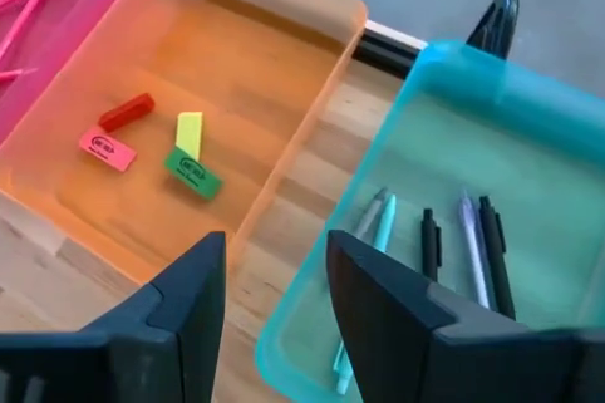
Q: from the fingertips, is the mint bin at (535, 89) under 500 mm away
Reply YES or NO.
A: YES
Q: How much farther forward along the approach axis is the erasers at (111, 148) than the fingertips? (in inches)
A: 9.5 in
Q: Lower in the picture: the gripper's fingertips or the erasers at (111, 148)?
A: The gripper's fingertips
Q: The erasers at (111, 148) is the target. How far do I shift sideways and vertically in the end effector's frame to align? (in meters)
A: Left 0.125 m; down 0.043 m
